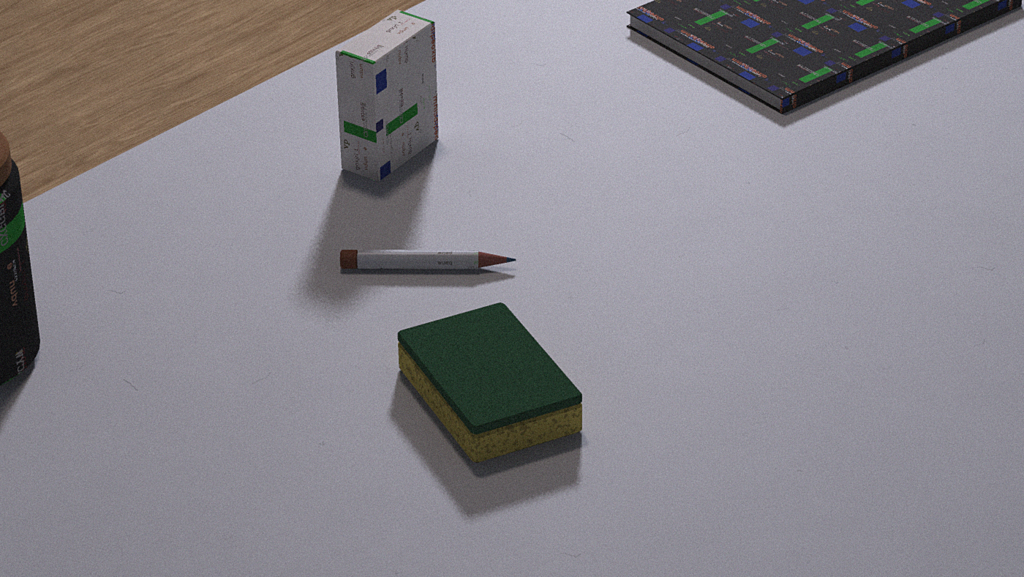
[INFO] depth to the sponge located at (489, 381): 1.68 m
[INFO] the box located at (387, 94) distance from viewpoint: 1.89 m
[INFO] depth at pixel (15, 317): 1.71 m
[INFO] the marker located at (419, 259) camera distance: 1.82 m
